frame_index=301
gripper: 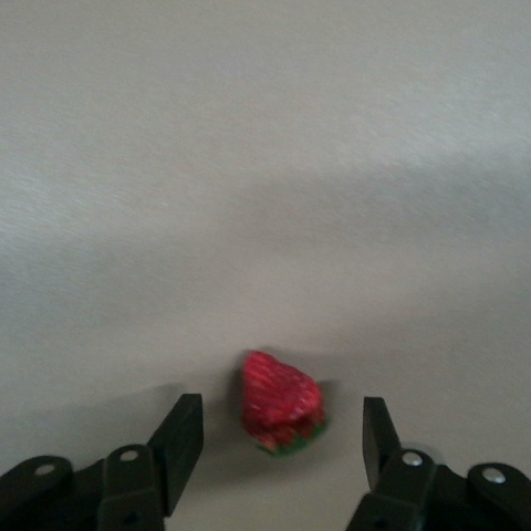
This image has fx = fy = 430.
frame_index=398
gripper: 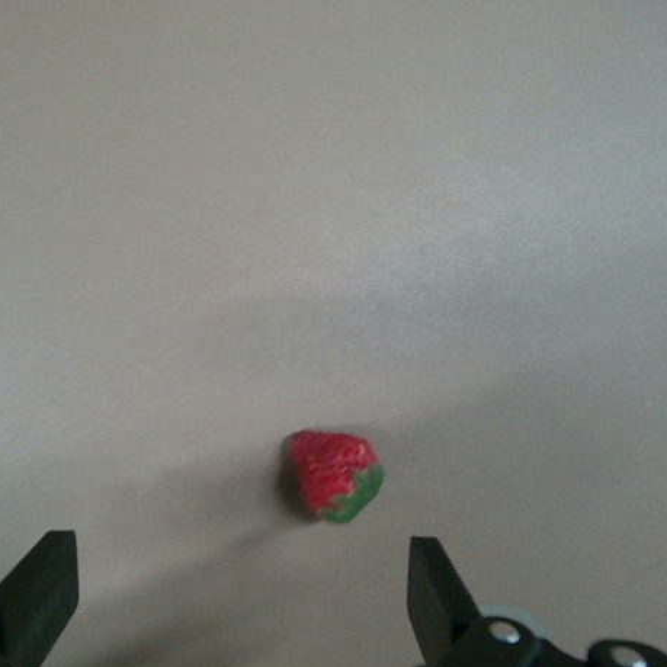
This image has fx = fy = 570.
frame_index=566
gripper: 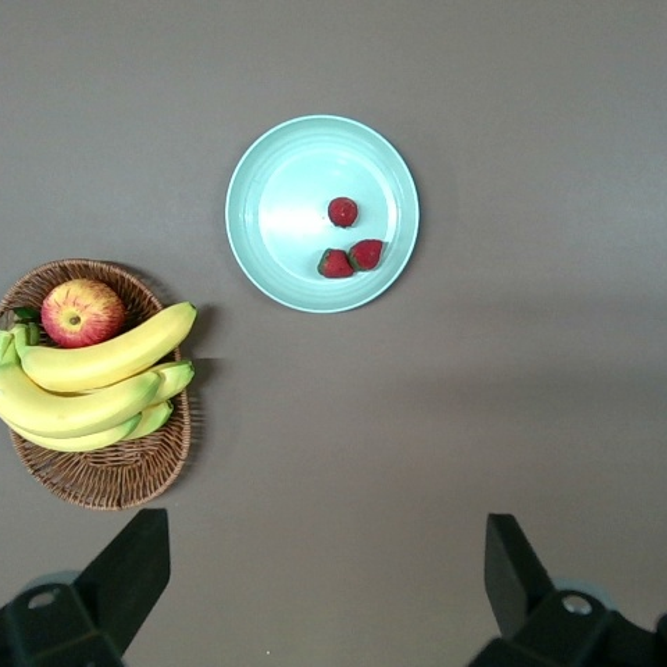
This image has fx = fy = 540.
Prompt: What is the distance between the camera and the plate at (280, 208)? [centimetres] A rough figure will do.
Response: About 57 cm.

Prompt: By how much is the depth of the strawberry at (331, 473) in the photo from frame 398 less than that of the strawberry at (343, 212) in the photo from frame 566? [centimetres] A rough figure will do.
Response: 34 cm.

